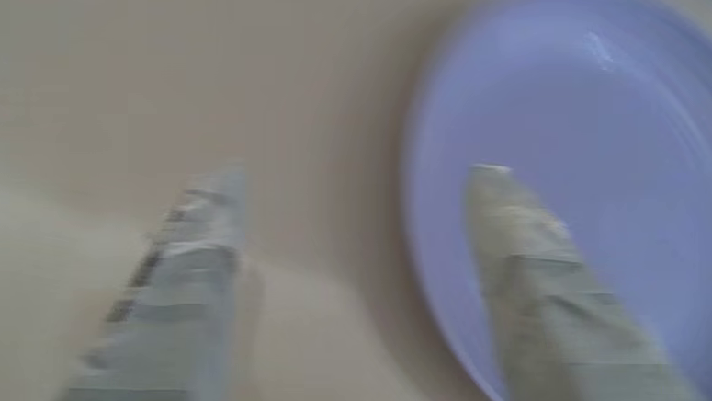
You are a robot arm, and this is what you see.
Seen from the camera, the point at (97,270) lies at a depth of 20 centimeters.
Seen from the camera, the point at (260,74) lies at a depth of 23 centimeters.
The range from the camera to the point at (559,4) is 27 centimeters.
Measured from the camera, the farther of the point at (446,371) and the point at (64,63) is the point at (446,371).
The depth of the point at (278,324) is 22 centimeters.
